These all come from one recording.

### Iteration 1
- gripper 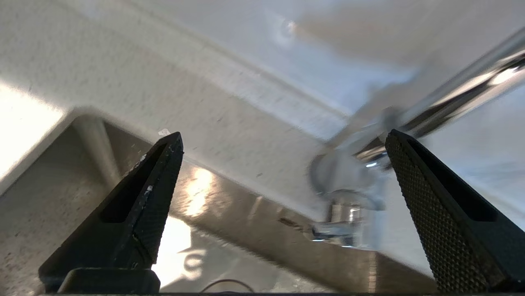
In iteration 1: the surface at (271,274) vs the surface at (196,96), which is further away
surface at (271,274)
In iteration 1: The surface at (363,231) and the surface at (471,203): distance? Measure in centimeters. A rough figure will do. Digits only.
25

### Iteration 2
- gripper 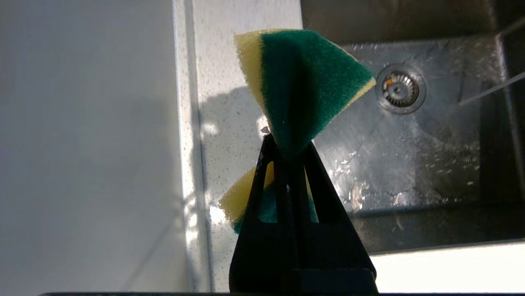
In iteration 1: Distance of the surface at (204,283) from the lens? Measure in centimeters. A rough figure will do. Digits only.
41
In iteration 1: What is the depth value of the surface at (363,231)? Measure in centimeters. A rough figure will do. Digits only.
31

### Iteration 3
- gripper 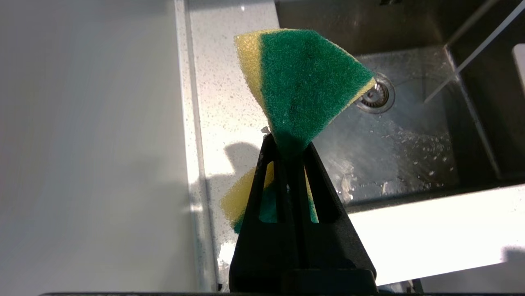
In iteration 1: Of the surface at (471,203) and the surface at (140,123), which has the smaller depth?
surface at (471,203)
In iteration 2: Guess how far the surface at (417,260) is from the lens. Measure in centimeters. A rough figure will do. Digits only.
37
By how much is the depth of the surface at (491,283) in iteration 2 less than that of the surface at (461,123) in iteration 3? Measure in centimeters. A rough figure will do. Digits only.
27
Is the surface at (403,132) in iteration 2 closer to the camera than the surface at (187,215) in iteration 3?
No.
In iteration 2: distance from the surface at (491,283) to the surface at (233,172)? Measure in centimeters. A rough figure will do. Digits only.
40
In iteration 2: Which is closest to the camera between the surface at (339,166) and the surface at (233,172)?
surface at (233,172)
